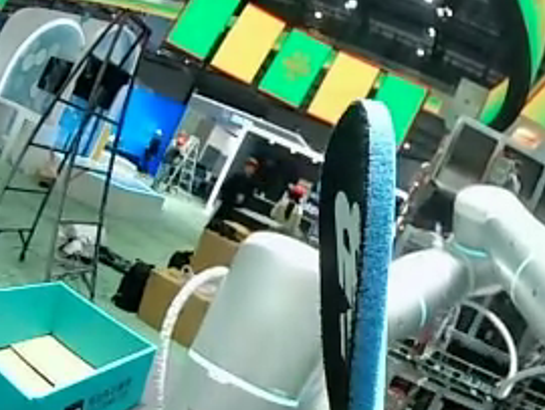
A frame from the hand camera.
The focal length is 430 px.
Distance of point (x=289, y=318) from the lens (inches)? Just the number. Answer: 11.5
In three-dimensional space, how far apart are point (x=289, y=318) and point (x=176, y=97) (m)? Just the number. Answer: 7.719
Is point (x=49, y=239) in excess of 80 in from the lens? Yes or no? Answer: yes
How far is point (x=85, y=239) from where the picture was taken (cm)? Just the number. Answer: 364.7
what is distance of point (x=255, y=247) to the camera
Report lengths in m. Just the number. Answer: 0.322
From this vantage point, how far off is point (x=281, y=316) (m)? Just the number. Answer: 0.292
